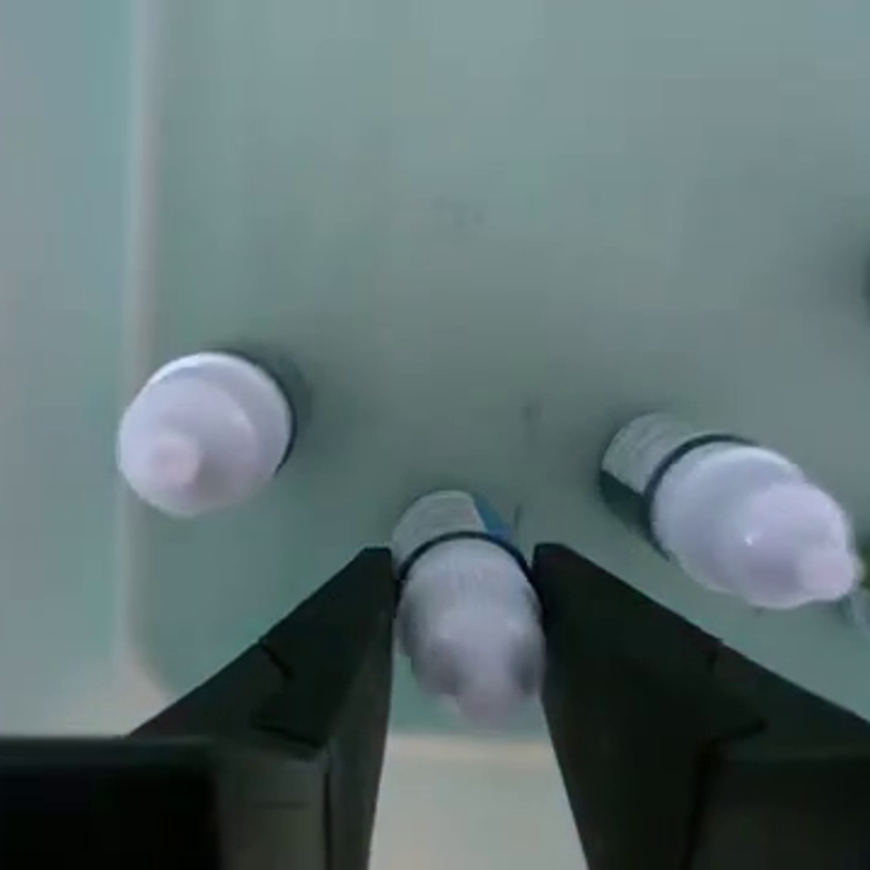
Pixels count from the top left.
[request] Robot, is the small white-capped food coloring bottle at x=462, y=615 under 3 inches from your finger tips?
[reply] yes
